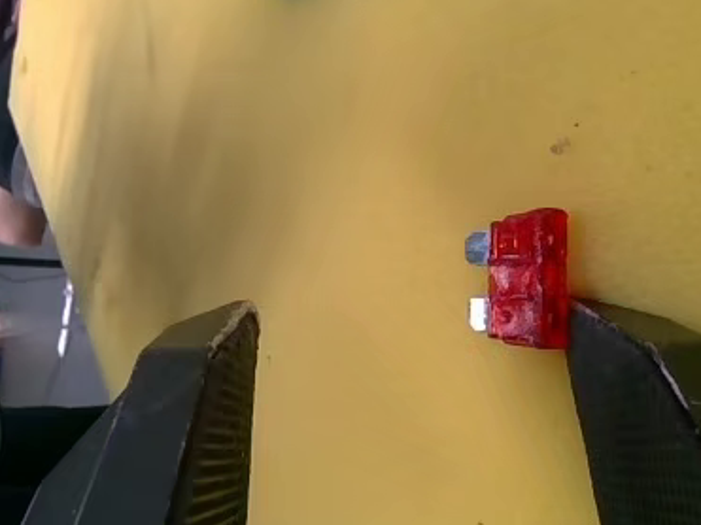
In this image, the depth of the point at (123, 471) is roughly 6 cm.
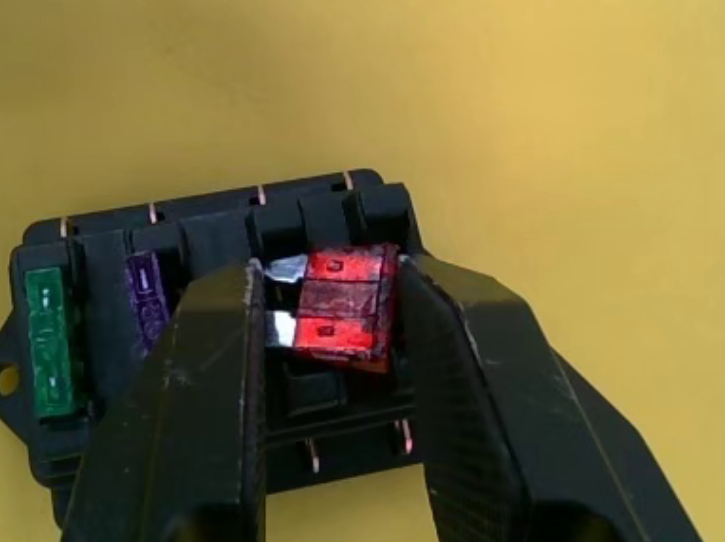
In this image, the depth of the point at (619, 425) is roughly 7 cm.
